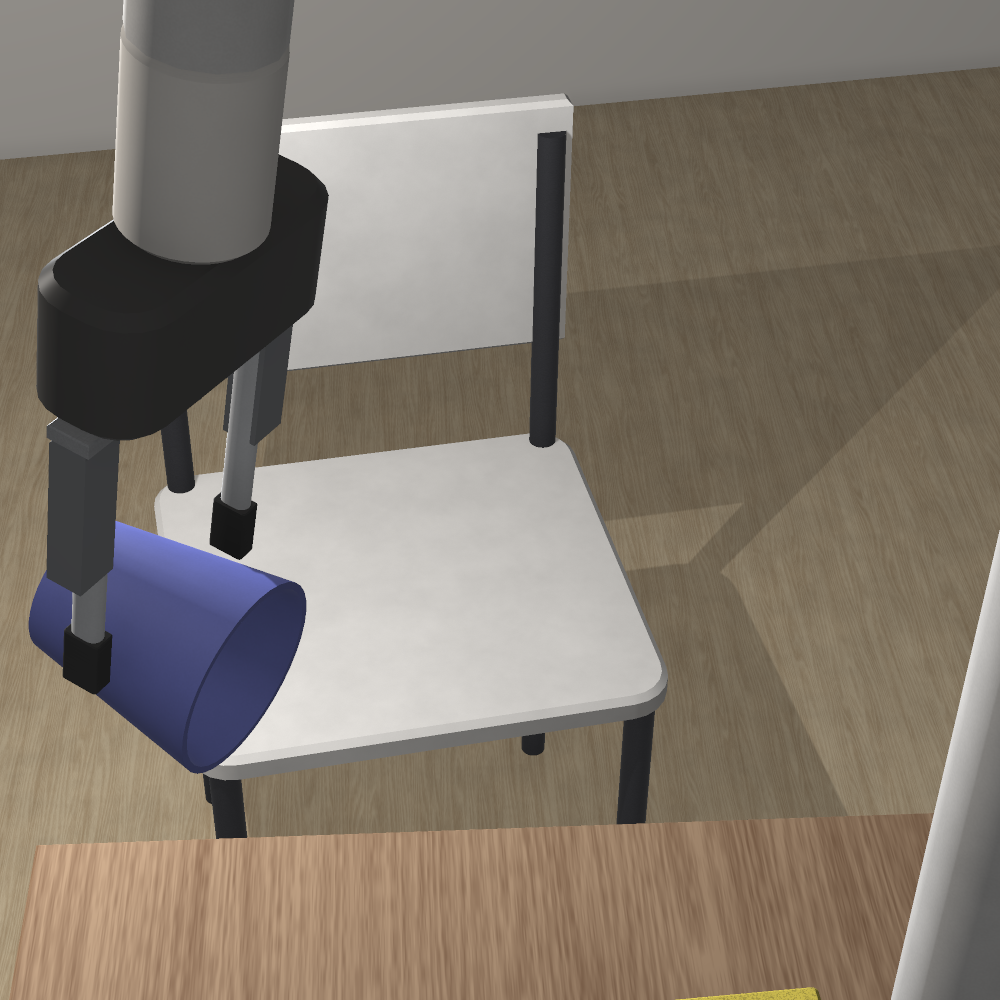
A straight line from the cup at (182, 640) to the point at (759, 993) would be 1.2 ft long.
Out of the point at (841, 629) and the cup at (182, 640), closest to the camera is the cup at (182, 640).
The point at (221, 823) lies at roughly 5.6 ft from the camera.
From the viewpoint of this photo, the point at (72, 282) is 1.9 ft away.
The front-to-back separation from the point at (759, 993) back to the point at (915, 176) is 8.3 ft.
